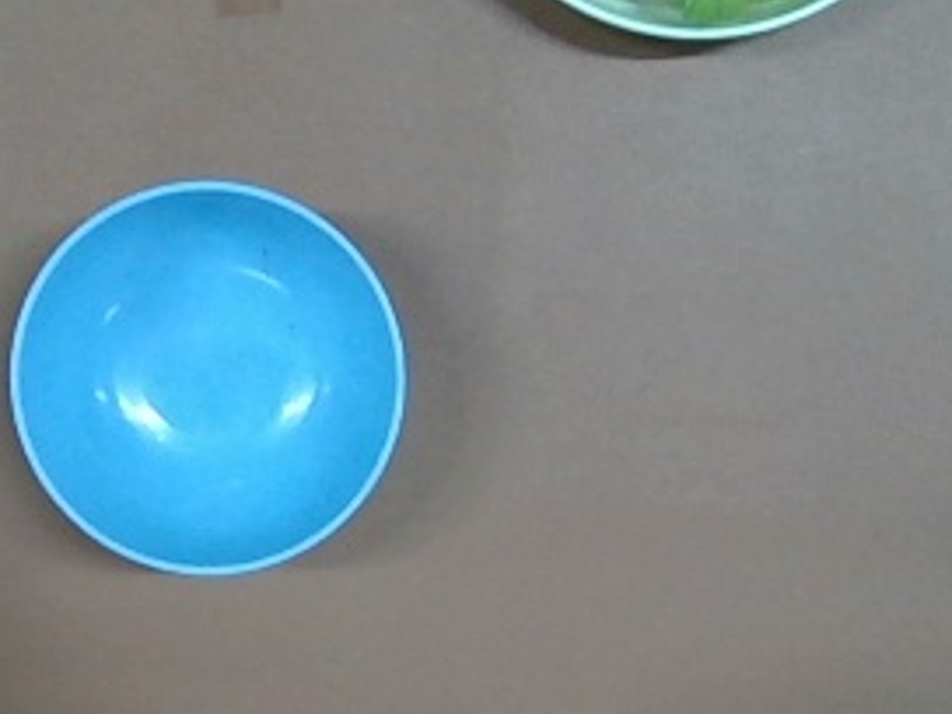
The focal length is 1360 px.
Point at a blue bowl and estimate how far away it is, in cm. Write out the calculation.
Location: (211, 372)
Edges: (12, 378), (404, 378)
Size in the image = 404 - 12 = 392 px
Real size ≈ 13.4 cm
Depth = focal length · real size / size in the image = 1360 · 13.4 / 392 = 46.5 cm
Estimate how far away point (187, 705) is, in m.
0.539
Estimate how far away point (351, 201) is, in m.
0.510
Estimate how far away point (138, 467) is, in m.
0.497
